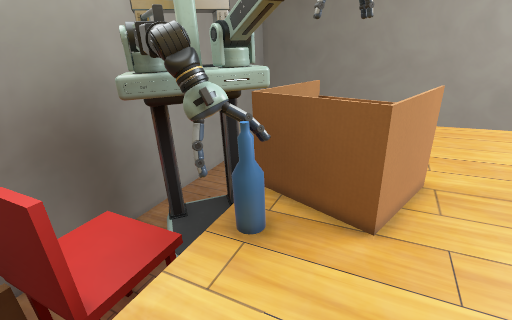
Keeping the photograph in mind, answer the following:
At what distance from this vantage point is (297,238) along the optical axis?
55.8 cm

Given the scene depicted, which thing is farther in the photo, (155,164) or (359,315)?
(155,164)

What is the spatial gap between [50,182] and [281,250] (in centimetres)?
147.1

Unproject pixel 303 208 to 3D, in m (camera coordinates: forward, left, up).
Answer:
(0.662, -0.118, -0.120)

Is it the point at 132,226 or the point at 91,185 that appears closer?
the point at 132,226

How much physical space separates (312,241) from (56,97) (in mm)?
1536

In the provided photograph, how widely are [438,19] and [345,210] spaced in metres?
2.97

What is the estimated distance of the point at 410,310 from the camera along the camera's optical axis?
0.40 meters

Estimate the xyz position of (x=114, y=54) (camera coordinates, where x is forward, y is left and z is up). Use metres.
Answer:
(1.666, 0.884, 0.659)

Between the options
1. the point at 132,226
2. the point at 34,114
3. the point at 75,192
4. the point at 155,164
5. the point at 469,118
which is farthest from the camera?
the point at 469,118

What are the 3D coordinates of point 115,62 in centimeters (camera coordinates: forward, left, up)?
(167.9, 88.5, 61.4)

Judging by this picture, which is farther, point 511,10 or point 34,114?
point 511,10

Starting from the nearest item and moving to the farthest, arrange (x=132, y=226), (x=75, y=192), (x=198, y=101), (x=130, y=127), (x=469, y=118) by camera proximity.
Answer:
(x=198, y=101) → (x=132, y=226) → (x=75, y=192) → (x=130, y=127) → (x=469, y=118)

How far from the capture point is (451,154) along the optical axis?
938 mm

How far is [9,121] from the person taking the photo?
124.7 centimetres

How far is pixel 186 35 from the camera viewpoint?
501 mm

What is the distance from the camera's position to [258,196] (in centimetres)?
55.0

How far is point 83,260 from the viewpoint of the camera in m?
0.93

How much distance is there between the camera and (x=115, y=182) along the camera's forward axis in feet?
5.87

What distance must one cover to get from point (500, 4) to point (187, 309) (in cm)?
343.1

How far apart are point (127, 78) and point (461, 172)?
1.14m

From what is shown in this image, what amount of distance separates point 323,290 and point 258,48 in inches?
131.88

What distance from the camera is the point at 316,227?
589 millimetres
